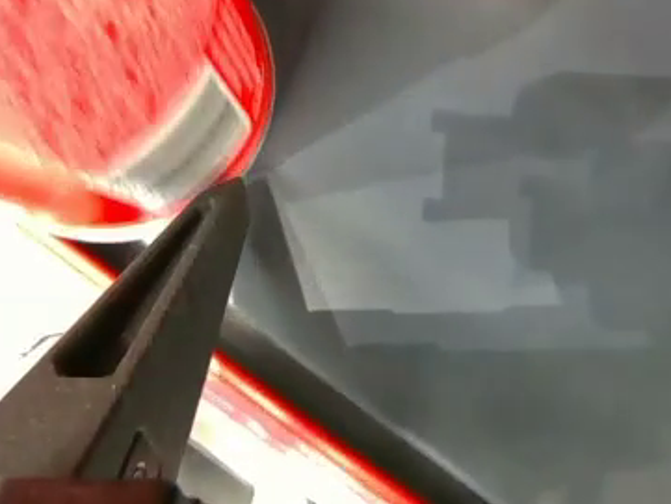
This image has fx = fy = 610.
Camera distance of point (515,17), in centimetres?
14.2 centimetres
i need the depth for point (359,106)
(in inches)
5.5 inches
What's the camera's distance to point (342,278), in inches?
5.3 inches
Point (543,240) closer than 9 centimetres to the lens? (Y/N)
N
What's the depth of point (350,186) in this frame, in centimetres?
13.8 centimetres
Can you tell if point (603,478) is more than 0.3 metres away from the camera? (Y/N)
N
